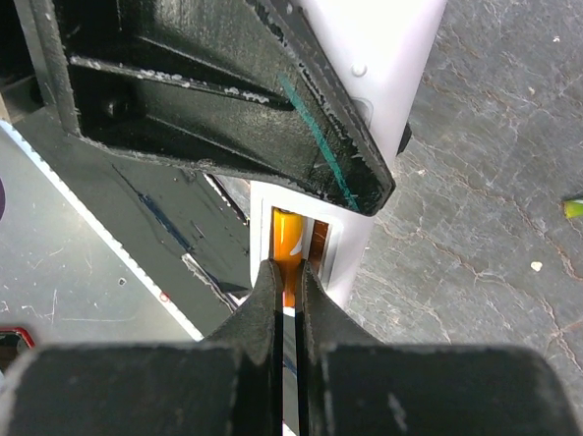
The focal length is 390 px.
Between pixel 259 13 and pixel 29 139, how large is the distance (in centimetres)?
32.7

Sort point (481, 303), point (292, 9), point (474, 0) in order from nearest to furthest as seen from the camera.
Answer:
point (292, 9), point (474, 0), point (481, 303)

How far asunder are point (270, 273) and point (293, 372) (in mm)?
246

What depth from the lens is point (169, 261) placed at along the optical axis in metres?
0.333

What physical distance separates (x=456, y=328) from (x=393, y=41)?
0.256 m

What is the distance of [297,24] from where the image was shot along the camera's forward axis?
0.252ft

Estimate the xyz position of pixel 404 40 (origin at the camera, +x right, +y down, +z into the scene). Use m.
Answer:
(0.024, -0.038, 0.081)

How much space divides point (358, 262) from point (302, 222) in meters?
0.026

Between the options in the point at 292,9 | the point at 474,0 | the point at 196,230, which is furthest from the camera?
the point at 196,230

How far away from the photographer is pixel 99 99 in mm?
94

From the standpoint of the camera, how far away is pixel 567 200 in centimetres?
22.5

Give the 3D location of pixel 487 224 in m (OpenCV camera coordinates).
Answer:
(0.127, 0.004, 0.246)

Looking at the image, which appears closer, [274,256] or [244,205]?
[274,256]

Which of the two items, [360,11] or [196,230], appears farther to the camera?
[196,230]

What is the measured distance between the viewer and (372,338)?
0.076 m

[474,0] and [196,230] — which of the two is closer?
[474,0]

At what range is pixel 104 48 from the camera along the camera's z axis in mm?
86

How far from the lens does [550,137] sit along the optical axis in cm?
21.7

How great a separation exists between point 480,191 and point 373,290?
0.104 meters

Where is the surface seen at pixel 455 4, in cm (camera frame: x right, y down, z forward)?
(8.8, -11.5, 20.4)

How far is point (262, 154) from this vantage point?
0.101 metres

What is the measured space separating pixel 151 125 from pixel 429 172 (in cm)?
18.8

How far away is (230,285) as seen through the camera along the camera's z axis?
1.065ft
